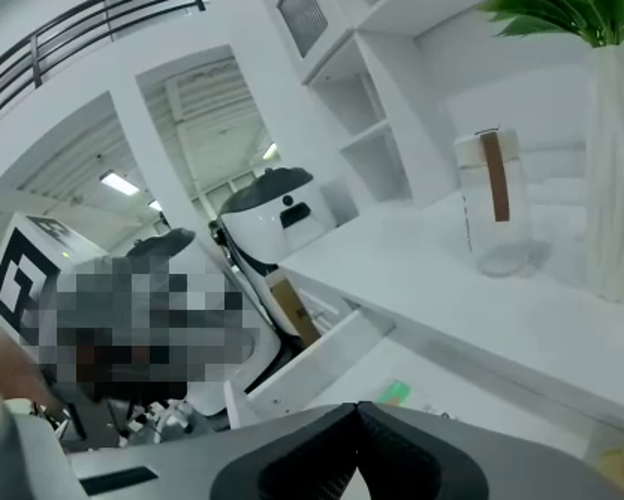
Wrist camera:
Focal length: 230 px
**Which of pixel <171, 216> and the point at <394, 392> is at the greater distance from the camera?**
pixel <171, 216>

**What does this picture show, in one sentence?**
A tilted view from a gripper's camera shows a white desk with an open drawer, a clear container and a leafy plant on top, white robot-like machines behind it, and a pixelated area at the left.

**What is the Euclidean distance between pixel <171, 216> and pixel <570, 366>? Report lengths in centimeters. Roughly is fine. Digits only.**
194

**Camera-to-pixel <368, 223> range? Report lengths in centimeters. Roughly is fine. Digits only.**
67

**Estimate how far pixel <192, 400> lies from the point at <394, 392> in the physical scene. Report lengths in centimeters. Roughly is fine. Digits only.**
114

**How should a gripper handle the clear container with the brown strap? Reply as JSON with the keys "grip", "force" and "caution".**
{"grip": "close around the sides of the body and keep it upright", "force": "gentle but firm", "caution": "it may be breakable, so avoid squeezing hard or knocking it over"}

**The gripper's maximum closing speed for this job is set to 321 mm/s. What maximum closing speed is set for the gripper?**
321 mm/s

